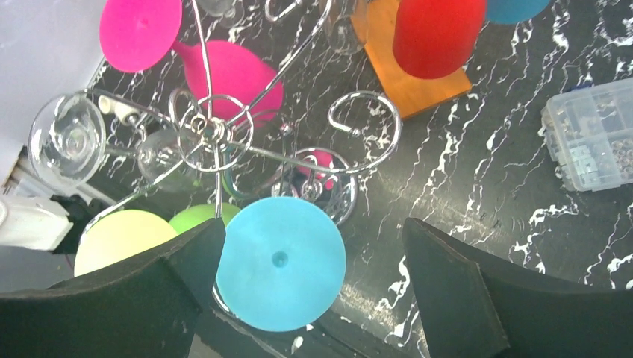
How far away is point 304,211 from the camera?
0.192 meters

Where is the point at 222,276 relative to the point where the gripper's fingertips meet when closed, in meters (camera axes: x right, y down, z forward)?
(-0.051, 0.034, 0.031)

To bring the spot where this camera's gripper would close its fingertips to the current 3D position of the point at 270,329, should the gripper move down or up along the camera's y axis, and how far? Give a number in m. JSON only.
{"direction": "down", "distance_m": 0.059}

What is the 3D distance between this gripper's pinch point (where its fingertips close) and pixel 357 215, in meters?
0.372

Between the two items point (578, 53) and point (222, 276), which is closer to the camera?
point (222, 276)

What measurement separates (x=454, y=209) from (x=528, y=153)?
0.443 ft

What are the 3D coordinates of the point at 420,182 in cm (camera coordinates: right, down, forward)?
(16.0, 0.0, 50.0)

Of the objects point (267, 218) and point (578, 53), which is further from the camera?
point (578, 53)

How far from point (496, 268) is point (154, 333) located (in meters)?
0.092

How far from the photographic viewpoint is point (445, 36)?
27.9cm

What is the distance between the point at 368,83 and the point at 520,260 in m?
0.354

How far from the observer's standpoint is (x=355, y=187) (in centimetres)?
50.8

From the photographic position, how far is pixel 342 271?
0.181 m

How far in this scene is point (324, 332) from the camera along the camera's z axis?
1.635 feet

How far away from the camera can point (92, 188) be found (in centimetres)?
63.5

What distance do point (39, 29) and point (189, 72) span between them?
0.556m

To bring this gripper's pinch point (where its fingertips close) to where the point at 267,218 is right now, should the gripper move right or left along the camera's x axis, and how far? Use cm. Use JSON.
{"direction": "left", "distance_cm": 2.7}

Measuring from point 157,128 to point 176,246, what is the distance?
1.937 ft

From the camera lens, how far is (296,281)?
0.182 meters

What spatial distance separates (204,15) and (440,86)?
0.474 m

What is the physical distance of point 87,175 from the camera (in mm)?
221

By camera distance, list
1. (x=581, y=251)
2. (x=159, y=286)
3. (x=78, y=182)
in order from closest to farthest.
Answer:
(x=159, y=286) → (x=78, y=182) → (x=581, y=251)

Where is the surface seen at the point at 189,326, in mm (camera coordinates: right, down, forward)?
(-43, 49, 109)

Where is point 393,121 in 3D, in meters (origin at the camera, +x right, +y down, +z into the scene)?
(0.124, -0.098, 0.524)

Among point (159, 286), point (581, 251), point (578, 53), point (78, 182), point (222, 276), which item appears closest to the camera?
point (159, 286)

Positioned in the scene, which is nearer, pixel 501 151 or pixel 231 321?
pixel 501 151

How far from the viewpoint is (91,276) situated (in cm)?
7.8
